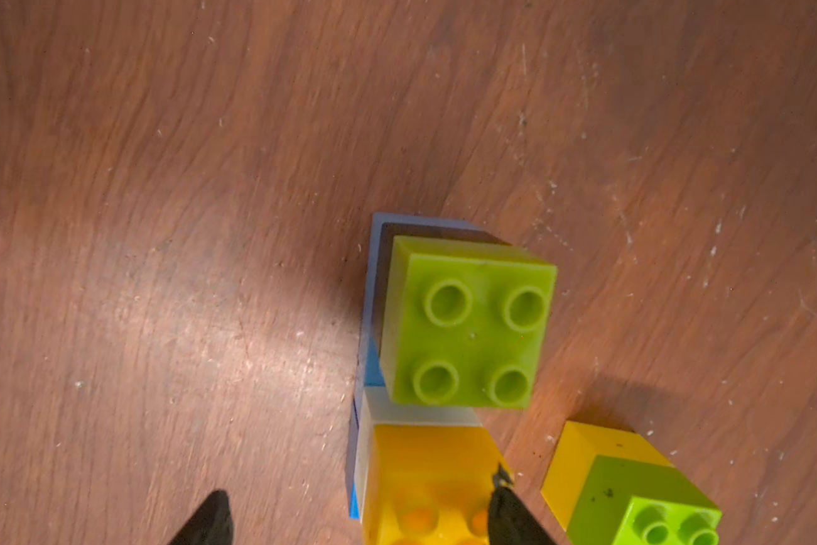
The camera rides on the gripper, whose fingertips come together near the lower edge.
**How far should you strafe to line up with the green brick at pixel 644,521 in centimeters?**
Right 8.2 centimeters.

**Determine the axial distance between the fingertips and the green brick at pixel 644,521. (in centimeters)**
2.1 centimeters.

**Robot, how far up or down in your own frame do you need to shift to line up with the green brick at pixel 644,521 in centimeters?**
Down 3.0 centimeters.

